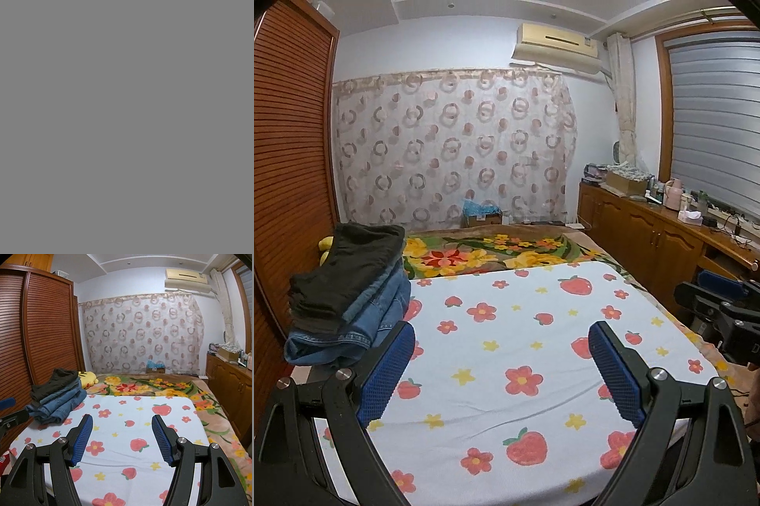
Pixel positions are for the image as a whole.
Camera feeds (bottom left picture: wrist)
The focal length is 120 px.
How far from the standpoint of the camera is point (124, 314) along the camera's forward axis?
190.0cm

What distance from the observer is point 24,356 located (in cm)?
62.4

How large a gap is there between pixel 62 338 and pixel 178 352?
179.7cm

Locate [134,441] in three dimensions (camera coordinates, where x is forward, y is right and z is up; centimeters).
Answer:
(33.7, 2.6, -18.6)

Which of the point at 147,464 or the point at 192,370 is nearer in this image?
the point at 147,464

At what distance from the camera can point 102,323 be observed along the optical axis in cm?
202.1

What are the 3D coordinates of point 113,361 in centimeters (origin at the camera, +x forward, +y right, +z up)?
(226.2, -24.2, 34.7)

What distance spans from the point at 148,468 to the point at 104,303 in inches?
92.01

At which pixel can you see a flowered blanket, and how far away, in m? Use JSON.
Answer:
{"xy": [152, 385], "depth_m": 1.261}

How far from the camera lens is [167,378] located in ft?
4.668

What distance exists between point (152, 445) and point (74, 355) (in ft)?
4.081

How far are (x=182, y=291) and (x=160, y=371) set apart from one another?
5.085ft

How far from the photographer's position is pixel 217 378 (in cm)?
149.0

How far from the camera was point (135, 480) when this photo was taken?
210mm

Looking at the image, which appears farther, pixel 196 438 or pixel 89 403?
pixel 89 403

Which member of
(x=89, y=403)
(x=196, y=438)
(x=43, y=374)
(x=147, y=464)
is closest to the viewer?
(x=147, y=464)

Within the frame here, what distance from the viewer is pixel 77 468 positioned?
24.0 cm

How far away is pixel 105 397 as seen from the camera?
596 millimetres

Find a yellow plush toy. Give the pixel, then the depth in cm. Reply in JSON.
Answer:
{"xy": [88, 380], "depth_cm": 123.0}
